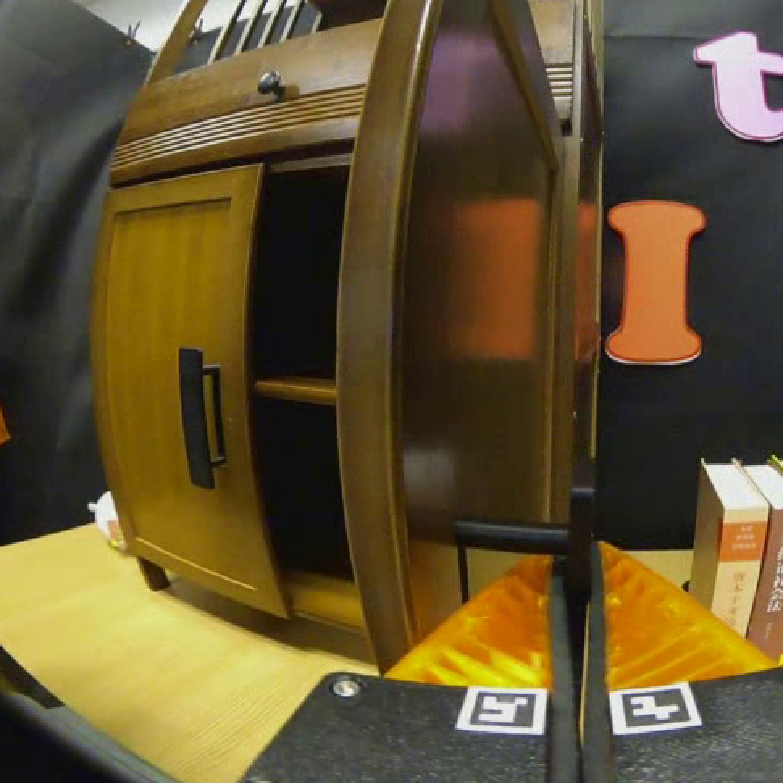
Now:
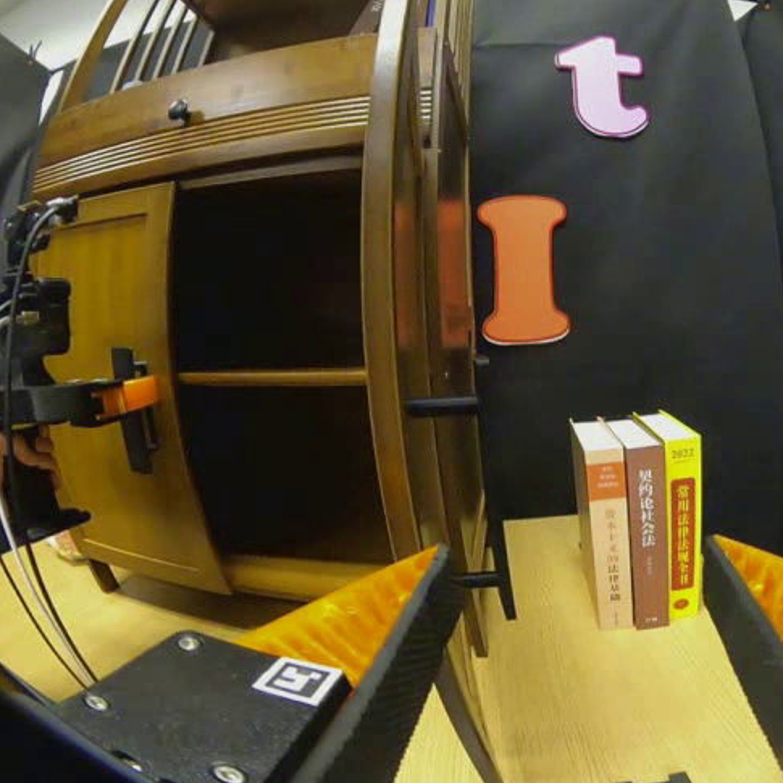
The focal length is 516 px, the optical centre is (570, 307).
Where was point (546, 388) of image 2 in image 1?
[673, 414]
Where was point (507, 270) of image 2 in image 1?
[638, 282]
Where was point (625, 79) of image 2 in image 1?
[769, 79]
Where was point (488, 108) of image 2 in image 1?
[621, 103]
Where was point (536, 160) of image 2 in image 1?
[673, 162]
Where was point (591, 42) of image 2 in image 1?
[731, 37]
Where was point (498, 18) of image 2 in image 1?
[629, 7]
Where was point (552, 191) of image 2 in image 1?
[691, 197]
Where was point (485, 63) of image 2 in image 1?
[617, 54]
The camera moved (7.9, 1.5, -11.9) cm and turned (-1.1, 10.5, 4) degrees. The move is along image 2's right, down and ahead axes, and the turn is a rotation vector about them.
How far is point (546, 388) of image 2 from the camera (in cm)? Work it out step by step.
Match in image 1: (673, 414)
Lens distortion: too large to triangulate
Depth by eye ≈ 108.7 cm
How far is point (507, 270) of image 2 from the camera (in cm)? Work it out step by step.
Match in image 1: (638, 282)
Lens distortion: small
With the camera's turn undone = (638, 282) rotated by (1.1, -10.5, -4) degrees = (541, 271)
Disparity in x = 541 - 507 = 34 px
Pixels from centre = 541 - 570 = -29 px
Depth = (focal length × move right - pixels from centre × move ahead) / disparity = (516 × 7.9 - (-29) × (-11.9)) / 34 = (4076.4 - 345.1) / 34 = 3731.3 / 34 = 109.7 cm
